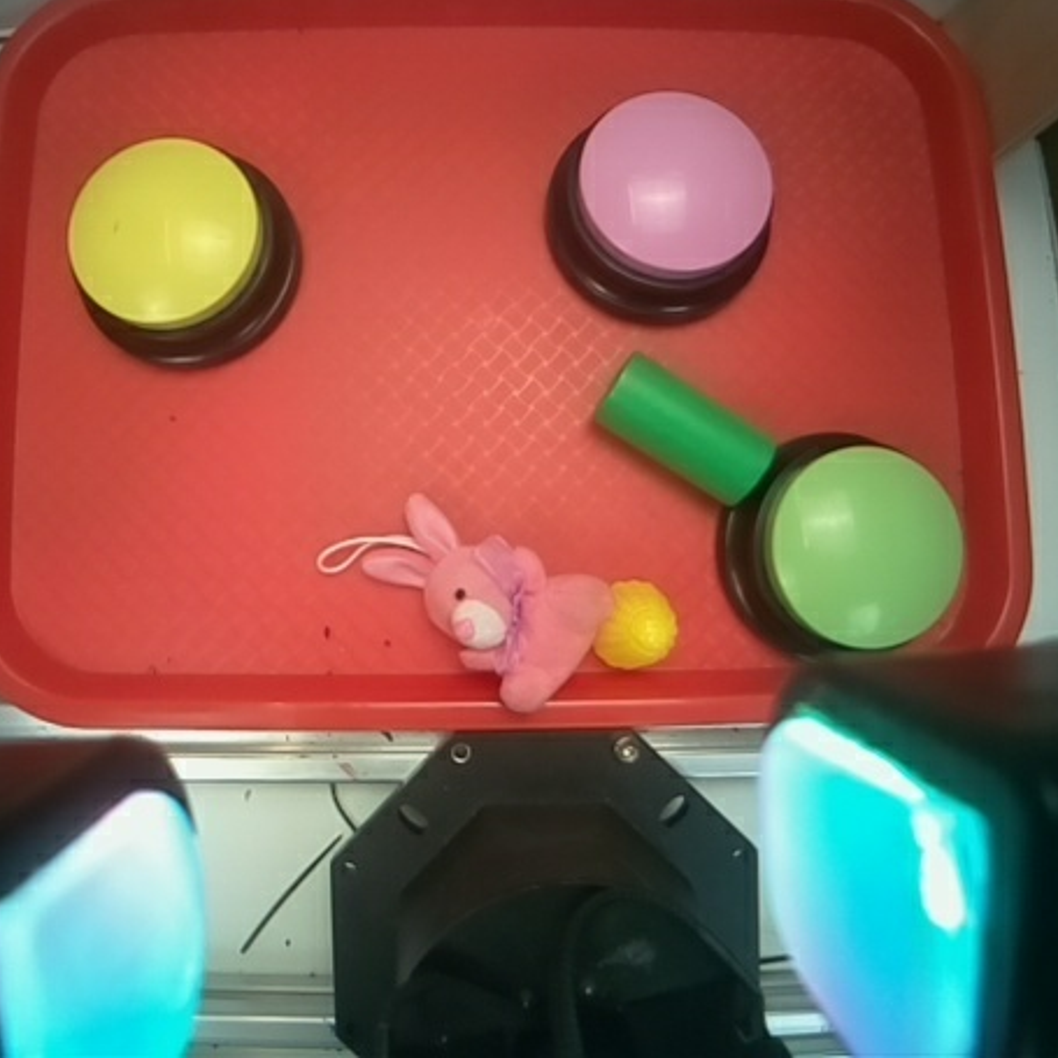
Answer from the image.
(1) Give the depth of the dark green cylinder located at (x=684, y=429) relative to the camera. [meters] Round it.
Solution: 0.27 meters
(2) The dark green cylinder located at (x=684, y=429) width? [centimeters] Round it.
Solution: 3 centimeters
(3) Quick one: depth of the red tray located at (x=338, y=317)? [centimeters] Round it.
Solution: 30 centimeters
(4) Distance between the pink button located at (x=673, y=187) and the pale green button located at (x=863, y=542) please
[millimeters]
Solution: 142 millimeters
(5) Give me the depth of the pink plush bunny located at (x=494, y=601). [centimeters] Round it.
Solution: 27 centimeters
